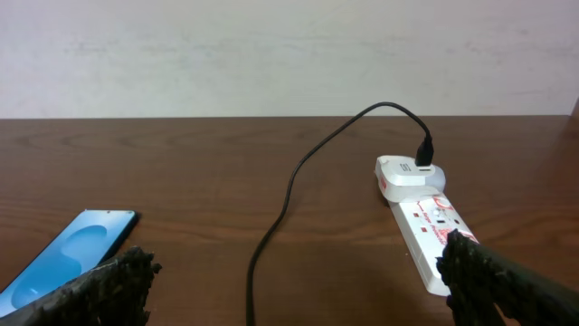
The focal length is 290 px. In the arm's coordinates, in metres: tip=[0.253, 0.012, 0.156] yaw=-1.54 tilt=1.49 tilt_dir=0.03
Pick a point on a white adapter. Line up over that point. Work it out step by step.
White adapter: pixel (411, 184)
Spot straight below the gripper: below the image
Error right in the image ≈ 0.134 m
Error up in the image ≈ 0.204 m
Image right, in the arm's axes = (cos(yaw), sin(yaw)) = (cos(-1.54), sin(-1.54)) = (0.031, -1.000)
Image up, in the arm's axes = (-sin(yaw), cos(yaw)) = (1.000, 0.031)
Move = error right × image right + error up × image up = 0.134 × (0.031, -1.000) + 0.204 × (1.000, 0.031) = (0.208, -0.128) m
New position = tip + move = (0.253, 0.012) + (0.208, -0.128) = (0.461, -0.116) m
Distance to move = √(0.208² + (-0.128)²) = 0.244 m
Lined up to begin with (within 0.02 m)? 0.244 ≥ 0.02, so no
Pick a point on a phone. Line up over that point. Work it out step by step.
Phone: pixel (87, 244)
Spot straight below the gripper: below the image
Error right in the image ≈ -0.215 m
Error up in the image ≈ 0.160 m
Image right, in the arm's axes = (cos(yaw), sin(yaw)) = (cos(-1.54), sin(-1.54)) = (0.031, -1.000)
Image up, in the arm's axes = (-sin(yaw), cos(yaw)) = (1.000, 0.031)
Move = error right × image right + error up × image up = -0.215 × (0.031, -1.000) + 0.160 × (1.000, 0.031) = (0.153, 0.220) m
New position = tip + move = (0.253, 0.012) + (0.153, 0.220) = (0.406, 0.232) m
Distance to move = √(0.153² + 0.220²) = 0.268 m
Lined up to begin with (within 0.02 m)? 0.268 ≥ 0.02, so no
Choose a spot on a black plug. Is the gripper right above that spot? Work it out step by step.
Black plug: pixel (425, 153)
Spot straight below the gripper: below the image
Error right in the image ≈ 0.155 m
Error up in the image ≈ 0.227 m
Image right, in the arm's axes = (cos(yaw), sin(yaw)) = (cos(-1.54), sin(-1.54)) = (0.031, -1.000)
Image up, in the arm's axes = (-sin(yaw), cos(yaw)) = (1.000, 0.031)
Move = error right × image right + error up × image up = 0.155 × (0.031, -1.000) + 0.227 × (1.000, 0.031) = (0.232, -0.148) m
New position = tip + move = (0.253, 0.012) + (0.232, -0.148) = (0.485, -0.136) m
Distance to move = √(0.232² + (-0.148)²) = 0.275 m
Lined up (within 0.02 m)? 0.275 ≥ 0.02, so no
